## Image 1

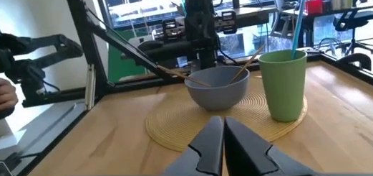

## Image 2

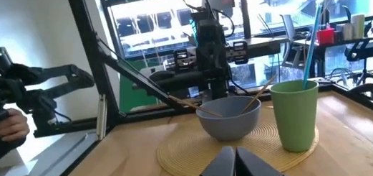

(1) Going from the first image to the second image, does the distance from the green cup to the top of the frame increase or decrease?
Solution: Increase
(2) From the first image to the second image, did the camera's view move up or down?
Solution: Up
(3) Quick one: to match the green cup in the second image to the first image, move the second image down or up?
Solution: Up
